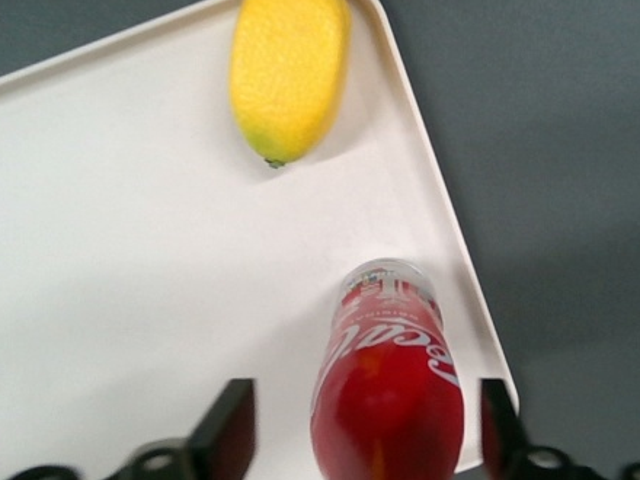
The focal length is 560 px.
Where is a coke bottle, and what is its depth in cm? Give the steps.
Location: (389, 384)
Opposite edges: (312, 410), (463, 410)
Apparent size = 463 - 312 = 151 px
True size ≈ 4.5 cm
Depth = focal length · true size / apparent size = 560 · 4.5 / 151 = 16.7 cm
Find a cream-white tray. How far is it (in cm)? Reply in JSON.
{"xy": [98, 253], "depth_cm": 28.2}
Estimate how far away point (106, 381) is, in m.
0.293
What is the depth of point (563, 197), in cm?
28.8
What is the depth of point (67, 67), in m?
0.268
